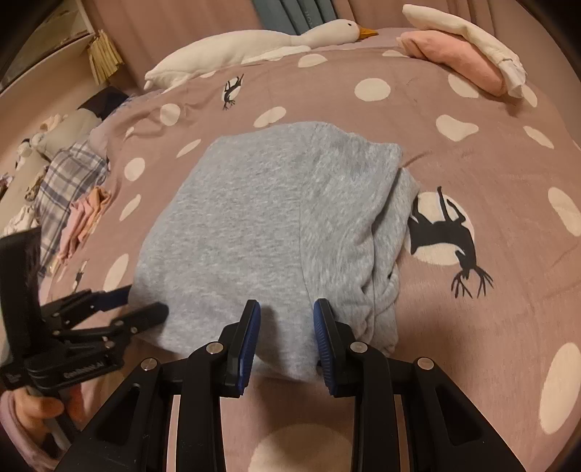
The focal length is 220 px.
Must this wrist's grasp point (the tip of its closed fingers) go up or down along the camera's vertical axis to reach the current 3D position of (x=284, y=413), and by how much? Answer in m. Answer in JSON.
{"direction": "down", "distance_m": 0.063}

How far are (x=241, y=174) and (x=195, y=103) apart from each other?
46.5 centimetres

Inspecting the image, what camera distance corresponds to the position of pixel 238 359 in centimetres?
7.3

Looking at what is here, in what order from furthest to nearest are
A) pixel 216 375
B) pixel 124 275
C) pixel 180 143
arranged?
pixel 180 143, pixel 124 275, pixel 216 375

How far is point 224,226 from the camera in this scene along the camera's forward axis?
6.63 inches

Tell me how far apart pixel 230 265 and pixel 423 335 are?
135 mm

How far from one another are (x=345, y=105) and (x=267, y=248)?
309mm

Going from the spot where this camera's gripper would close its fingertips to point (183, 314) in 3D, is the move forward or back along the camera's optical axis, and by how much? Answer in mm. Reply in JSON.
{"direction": "forward", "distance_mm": 20}

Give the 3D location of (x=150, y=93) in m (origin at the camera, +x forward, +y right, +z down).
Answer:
(0.799, -0.738, -0.824)

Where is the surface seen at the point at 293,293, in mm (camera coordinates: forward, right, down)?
(129, 2, 26)

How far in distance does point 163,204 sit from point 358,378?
13.81 inches

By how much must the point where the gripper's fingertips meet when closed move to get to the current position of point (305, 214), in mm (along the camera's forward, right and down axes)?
(20, 9, -60)

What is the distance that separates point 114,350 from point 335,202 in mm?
180

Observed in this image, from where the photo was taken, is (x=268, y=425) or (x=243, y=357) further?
(x=268, y=425)

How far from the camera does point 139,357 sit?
16.1 cm

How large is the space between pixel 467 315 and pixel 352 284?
8.3cm

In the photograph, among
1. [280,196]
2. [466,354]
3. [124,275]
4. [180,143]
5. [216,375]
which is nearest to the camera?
[216,375]

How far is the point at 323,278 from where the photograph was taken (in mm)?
121

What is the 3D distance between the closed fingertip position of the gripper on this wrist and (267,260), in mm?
37

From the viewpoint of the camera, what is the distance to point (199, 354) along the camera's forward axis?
0.239ft

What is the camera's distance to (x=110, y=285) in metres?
0.243

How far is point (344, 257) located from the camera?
120 mm

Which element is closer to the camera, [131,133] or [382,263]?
[382,263]

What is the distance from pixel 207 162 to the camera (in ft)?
0.712

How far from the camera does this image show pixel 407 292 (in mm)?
129

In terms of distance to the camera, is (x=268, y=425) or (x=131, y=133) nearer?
(x=268, y=425)

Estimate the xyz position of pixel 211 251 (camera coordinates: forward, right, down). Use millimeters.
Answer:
(162, -60, 2)
